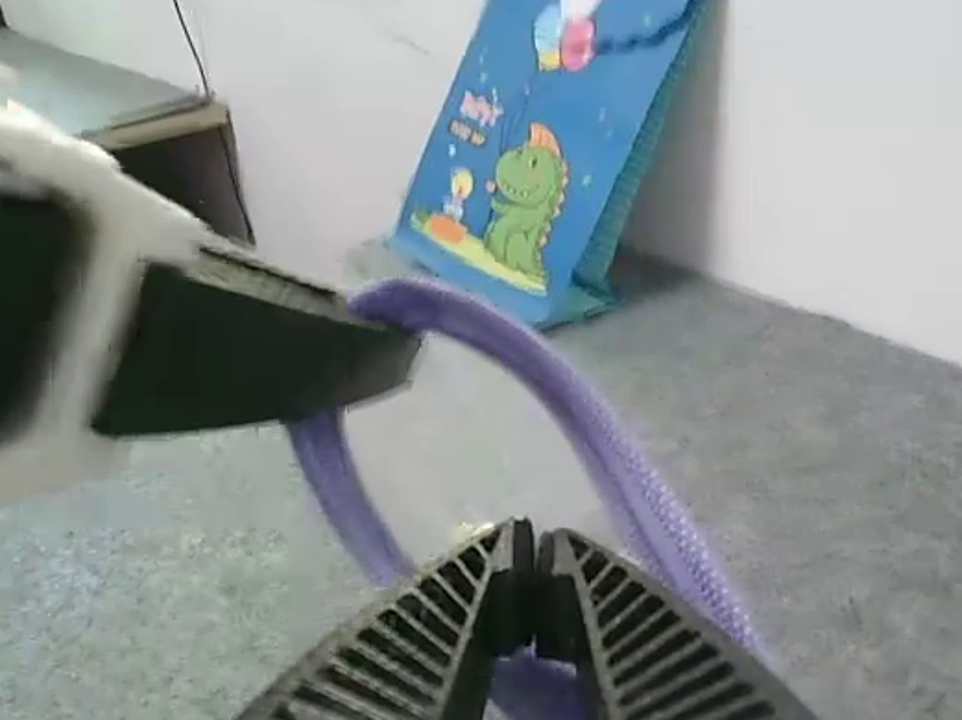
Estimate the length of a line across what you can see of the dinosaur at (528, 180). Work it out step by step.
Physical size ≈ 9.8 cm
Opposite edges: (507, 264), (543, 126)
Size in the image = √((543 − 507)² + (264 − 126)²) = 143 px
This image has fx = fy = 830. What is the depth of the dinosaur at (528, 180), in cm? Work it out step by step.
Depth = focal length × physical size / size in the image = 830 × 9.8 / 143 = 56.9 cm
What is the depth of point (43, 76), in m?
1.302
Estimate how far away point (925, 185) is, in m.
0.484
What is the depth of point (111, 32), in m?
1.299
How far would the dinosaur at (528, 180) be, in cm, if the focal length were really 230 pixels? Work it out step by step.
Depth = focal length × physical size / size in the image = 230 × 9.8 / 143 = 15.8 cm
